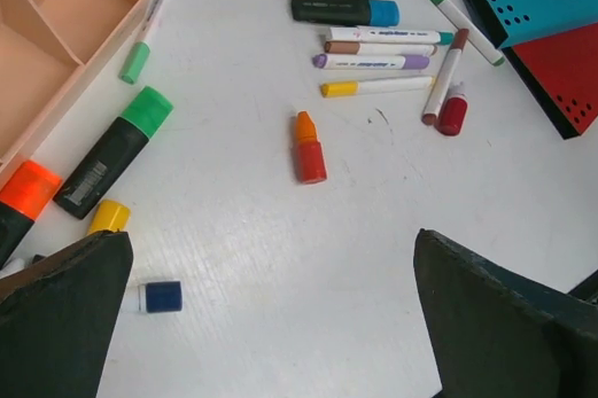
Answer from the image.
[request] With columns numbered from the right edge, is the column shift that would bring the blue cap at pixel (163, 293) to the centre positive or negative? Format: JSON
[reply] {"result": "negative"}
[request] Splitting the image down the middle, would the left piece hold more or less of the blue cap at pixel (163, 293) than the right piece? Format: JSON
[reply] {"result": "more"}
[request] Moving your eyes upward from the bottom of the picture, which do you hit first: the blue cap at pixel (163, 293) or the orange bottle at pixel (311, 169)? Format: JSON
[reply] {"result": "the blue cap"}
